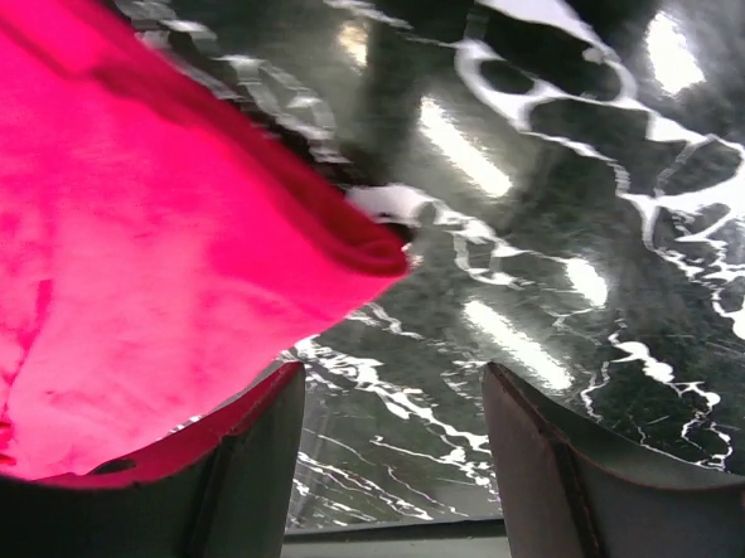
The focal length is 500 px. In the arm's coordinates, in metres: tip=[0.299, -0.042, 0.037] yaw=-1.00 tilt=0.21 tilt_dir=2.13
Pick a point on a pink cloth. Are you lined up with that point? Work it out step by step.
Pink cloth: pixel (168, 248)
Where the gripper would land: (412, 297)
Gap right in the image ~ -0.077 m
Gap up in the image ~ 0.019 m
Image right, in the arm's axes = (cos(yaw), sin(yaw)) = (cos(-1.00), sin(-1.00)) = (0.540, -0.841)
Image up, in the arm's axes = (-sin(yaw), cos(yaw)) = (0.841, 0.540)
Move = gap right * image right + gap up * image up = -0.077 * (0.540, -0.841) + 0.019 * (0.841, 0.540) = (-0.026, 0.075) m
New position = tip + move = (0.299, -0.042) + (-0.026, 0.075) = (0.273, 0.033) m
Length of the move = sqrt((-0.026)**2 + 0.075**2) = 0.079 m
Lined up (within 0.02 m)? 0.079 >= 0.02, so no
